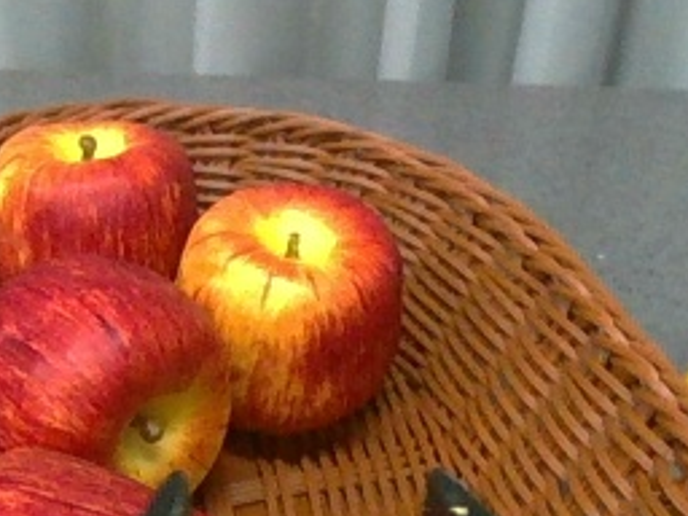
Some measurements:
distance from camera to the point at column 63, row 447? Tell me briefly.
=> Looks like 24.0 centimeters.
the point at column 329, row 57 further from lens than the point at column 81, row 393
True or false?
=> true
What distance is the point at column 20, row 364 from the camera at? Tell me briefly.
=> Somewhere near 24.2 centimeters.
